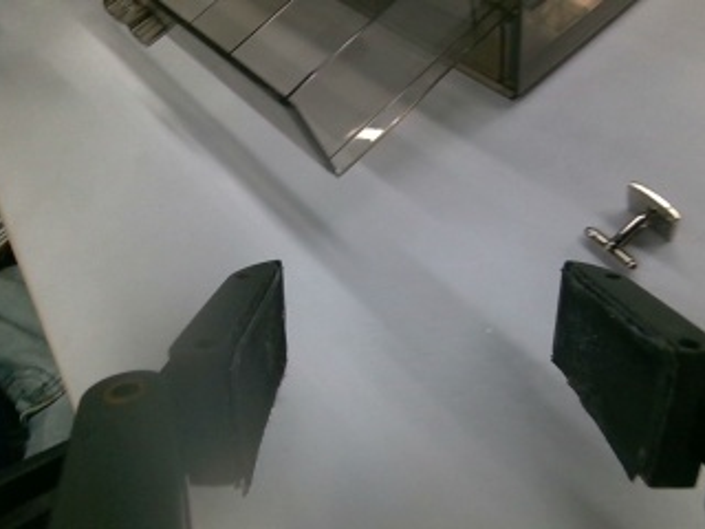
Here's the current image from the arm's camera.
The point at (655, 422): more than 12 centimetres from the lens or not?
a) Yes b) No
b) No

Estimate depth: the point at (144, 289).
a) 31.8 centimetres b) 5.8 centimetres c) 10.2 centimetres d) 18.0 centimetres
d) 18.0 centimetres

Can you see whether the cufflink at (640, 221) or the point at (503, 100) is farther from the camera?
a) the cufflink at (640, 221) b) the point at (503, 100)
b) the point at (503, 100)

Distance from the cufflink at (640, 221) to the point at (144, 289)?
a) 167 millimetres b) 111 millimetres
a) 167 millimetres

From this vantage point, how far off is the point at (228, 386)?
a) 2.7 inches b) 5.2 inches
a) 2.7 inches

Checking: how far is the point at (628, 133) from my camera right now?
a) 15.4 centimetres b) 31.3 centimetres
a) 15.4 centimetres

